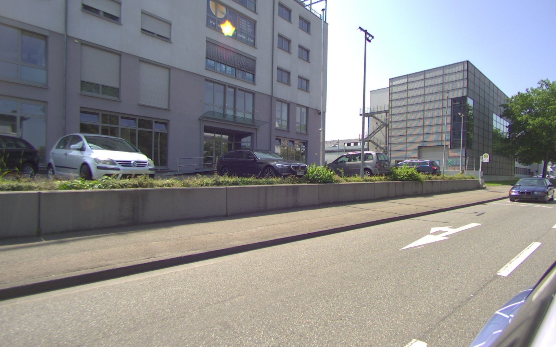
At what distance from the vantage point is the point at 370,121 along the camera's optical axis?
52.5 m

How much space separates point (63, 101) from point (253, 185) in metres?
12.0

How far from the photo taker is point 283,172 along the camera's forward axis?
10.9 metres

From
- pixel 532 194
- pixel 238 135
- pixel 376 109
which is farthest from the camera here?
pixel 376 109

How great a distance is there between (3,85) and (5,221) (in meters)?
11.6

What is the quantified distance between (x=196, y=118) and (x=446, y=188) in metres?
18.2

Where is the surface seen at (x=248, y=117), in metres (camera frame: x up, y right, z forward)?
(3.86, -1.93, 21.93)

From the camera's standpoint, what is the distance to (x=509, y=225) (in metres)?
8.27

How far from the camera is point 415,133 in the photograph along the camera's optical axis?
139ft

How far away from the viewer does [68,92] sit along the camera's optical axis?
14721mm

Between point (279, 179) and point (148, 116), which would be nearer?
point (279, 179)

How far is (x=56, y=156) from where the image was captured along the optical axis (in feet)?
28.7

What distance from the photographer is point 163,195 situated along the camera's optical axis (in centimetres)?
714

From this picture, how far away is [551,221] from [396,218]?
4.72 metres

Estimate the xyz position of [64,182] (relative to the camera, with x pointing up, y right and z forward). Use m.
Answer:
(-0.27, -4.56, 6.26)

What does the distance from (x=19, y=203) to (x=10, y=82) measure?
11506 millimetres

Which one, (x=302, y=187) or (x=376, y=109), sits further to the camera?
(x=376, y=109)

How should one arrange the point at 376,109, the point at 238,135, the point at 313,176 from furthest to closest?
the point at 376,109
the point at 238,135
the point at 313,176

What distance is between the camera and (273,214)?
29.1ft

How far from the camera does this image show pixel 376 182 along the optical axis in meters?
14.0

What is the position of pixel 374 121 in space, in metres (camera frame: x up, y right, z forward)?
(8.48, 18.10, 52.01)

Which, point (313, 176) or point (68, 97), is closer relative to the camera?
point (313, 176)

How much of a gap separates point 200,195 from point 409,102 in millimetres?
43131
